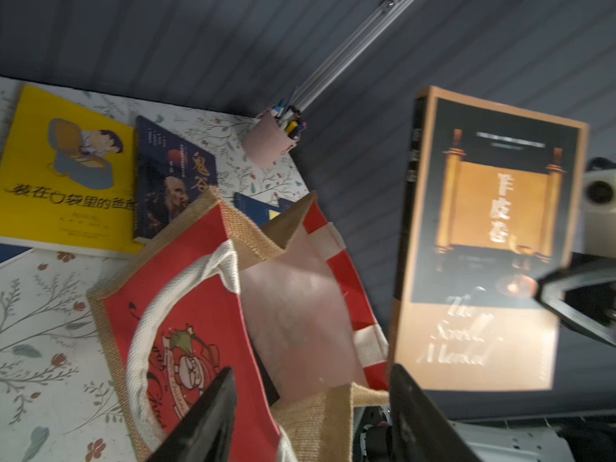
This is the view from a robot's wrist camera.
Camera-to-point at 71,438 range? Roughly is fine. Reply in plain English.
Depth: 26 centimetres.
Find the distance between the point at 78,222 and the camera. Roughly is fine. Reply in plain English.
The depth is 32 centimetres.
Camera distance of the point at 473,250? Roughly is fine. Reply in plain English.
Depth: 19 centimetres.
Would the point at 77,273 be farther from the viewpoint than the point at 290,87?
No
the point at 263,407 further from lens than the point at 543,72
No
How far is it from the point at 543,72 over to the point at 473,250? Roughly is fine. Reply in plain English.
My estimate is 58 centimetres.
